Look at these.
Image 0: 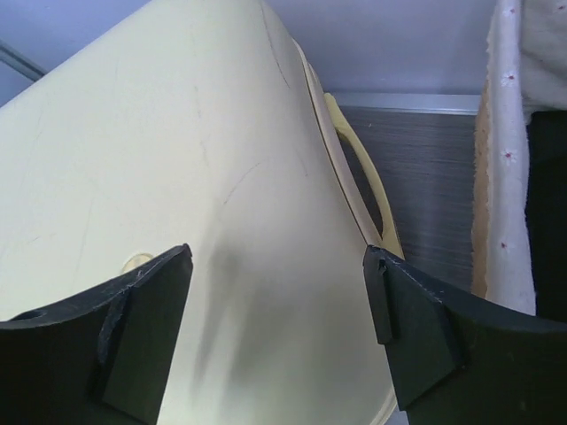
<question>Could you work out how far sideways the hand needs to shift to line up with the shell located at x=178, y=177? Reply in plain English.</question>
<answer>Roughly 5.8 cm to the left for the shell located at x=178, y=177.</answer>
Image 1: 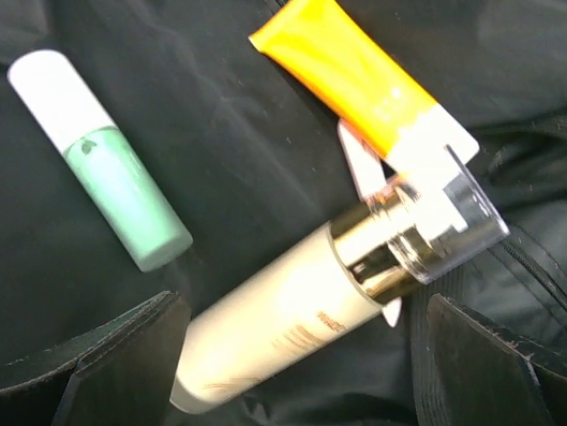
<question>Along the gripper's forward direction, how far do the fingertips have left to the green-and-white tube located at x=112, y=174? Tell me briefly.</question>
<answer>About 8.7 cm along the axis.</answer>
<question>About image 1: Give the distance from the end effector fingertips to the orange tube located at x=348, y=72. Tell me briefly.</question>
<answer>Around 11.8 cm to the orange tube located at x=348, y=72.</answer>
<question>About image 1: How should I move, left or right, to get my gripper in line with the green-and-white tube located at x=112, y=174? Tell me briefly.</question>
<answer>Left, as far as I can tell.</answer>
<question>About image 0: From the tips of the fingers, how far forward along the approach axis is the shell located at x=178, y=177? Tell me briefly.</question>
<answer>Approx. 6.0 cm.</answer>
